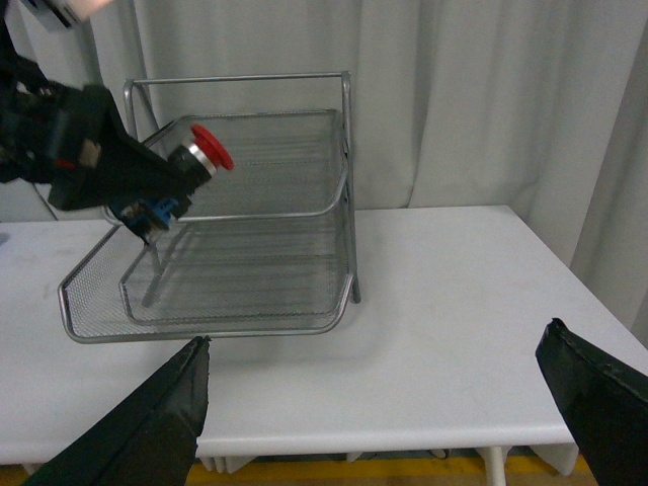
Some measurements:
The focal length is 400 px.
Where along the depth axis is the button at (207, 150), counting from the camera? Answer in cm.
approximately 28.2 cm
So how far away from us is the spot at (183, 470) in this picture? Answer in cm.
approximately 8.3 cm
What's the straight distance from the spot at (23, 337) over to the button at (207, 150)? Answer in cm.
approximately 40.1 cm
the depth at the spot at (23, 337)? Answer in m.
approximately 0.494 m
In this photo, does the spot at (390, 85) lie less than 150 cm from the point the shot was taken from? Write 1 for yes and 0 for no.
1
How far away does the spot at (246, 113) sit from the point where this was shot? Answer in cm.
approximately 62.8 cm
